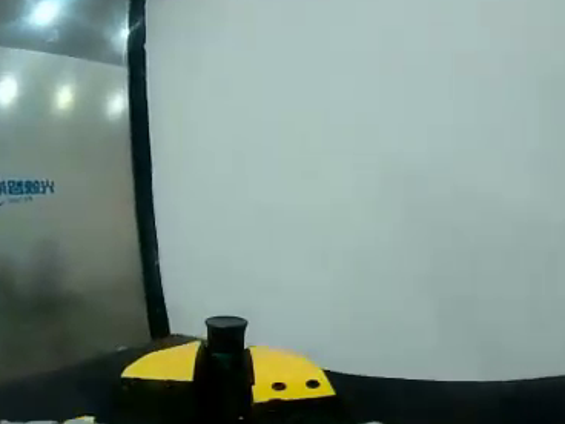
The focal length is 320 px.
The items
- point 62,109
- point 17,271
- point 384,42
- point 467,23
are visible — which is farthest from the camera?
point 62,109

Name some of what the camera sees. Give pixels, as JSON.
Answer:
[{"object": "black cloth", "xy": [510, 412]}]

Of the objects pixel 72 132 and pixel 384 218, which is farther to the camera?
pixel 72 132

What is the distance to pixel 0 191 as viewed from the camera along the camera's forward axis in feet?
2.105

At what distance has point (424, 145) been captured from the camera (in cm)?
58.6

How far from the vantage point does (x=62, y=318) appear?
2.543 feet

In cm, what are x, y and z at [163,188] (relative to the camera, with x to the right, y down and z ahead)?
(-39.1, -7.8, 101.9)

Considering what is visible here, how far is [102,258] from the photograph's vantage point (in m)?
0.916

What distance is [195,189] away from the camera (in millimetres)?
933

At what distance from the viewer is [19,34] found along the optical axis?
64.7 centimetres

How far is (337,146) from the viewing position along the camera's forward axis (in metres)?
0.688

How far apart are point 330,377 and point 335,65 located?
70.6 cm

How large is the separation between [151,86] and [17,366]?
3.425ft

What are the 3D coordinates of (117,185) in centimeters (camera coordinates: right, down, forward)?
(-54.6, -8.7, 97.9)

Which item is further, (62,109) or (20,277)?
(62,109)

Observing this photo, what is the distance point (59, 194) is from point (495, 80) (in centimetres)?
113.8

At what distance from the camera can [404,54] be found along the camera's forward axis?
58.0cm

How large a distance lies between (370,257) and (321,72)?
0.417 meters
